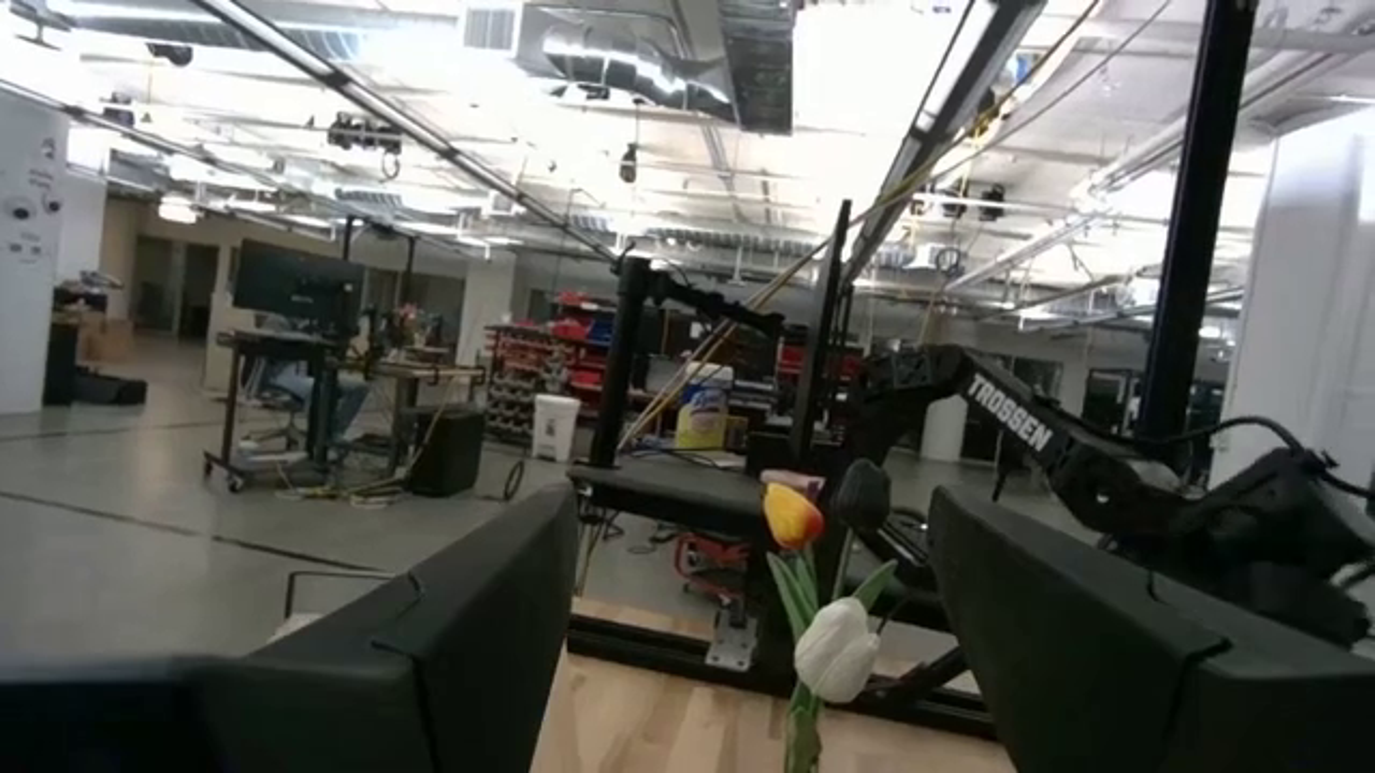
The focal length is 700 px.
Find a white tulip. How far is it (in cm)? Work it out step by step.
Pixel: (838, 645)
Edge pixels: (812, 692), (865, 613)
Span in pixels = sqrt((865 - 812)^2 + (692 - 613)^2) = 95 px
True span ≈ 4.3 cm
Depth = focal length * true span / span in pixels = 700 * 4.3 / 95 = 31.7 cm
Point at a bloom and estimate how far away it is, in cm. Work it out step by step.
Pixel: (789, 512)
Edge pixels: (792, 488), (792, 548)
Span in pixels = 548 - 488 = 60 px
True span ≈ 3.8 cm
Depth = focal length * true span / span in pixels = 700 * 3.8 / 60 = 44.3 cm
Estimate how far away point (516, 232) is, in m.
5.035
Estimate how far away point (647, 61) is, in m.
3.217
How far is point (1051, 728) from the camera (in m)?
0.076
